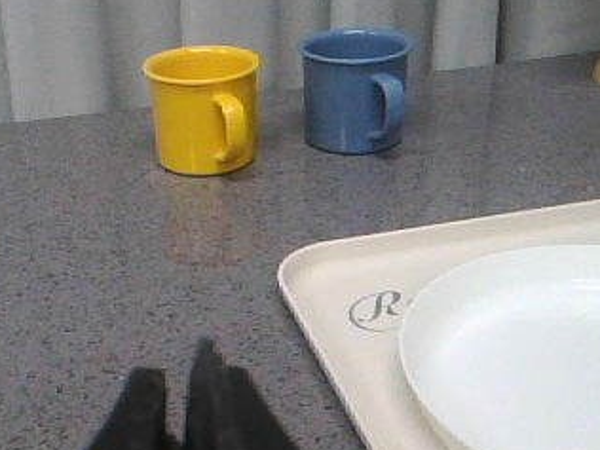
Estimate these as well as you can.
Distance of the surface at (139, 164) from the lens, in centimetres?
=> ~64 cm
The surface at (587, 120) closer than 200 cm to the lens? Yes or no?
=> yes
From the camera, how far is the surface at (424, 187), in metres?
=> ~0.60 m
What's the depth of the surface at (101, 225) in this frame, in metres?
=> ~0.56 m
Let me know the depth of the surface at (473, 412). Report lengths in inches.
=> ~15 in
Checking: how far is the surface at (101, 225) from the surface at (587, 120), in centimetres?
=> ~36 cm
